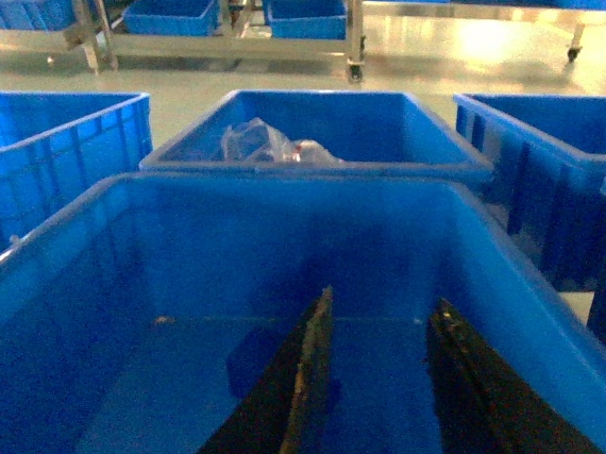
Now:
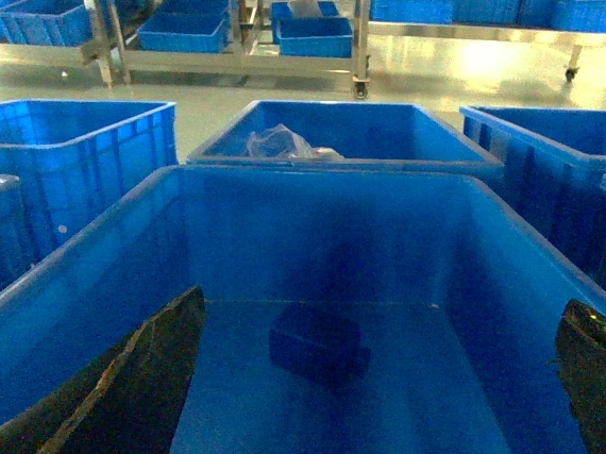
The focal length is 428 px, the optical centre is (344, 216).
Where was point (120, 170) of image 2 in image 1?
[83, 171]
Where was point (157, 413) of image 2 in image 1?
on the gripper
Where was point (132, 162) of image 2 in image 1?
[99, 160]
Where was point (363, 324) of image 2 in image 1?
[337, 346]
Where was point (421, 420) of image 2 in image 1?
out of view
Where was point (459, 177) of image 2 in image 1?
[443, 183]
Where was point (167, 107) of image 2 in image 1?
[140, 99]
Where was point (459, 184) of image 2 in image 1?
[443, 192]
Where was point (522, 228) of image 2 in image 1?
[508, 253]
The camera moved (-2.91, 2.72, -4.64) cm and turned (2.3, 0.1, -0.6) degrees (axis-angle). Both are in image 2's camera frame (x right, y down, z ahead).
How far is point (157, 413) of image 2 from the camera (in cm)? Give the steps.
In image 1: it moves with the camera, so can't triangulate
Depth by eye ≈ 8.0 cm
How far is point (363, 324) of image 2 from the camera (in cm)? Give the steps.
In image 1: (337, 346)
Lens distortion: small
Without the rotation = (337, 346) rotated by (-2.3, -0.1, 0.6) degrees = (335, 365)
Parallax in y = 365 − 324 = 41 px
Pixels from centre = 365 − 216 = 149 px
Depth = (focal length × move down − pixels from centre × move ahead) / parallax = (428 × 2.72 − 149 × (-4.64)) / 41 = (1164.16 − (-691.36)) / 41 = 1855.52 / 41 = 45.3 cm
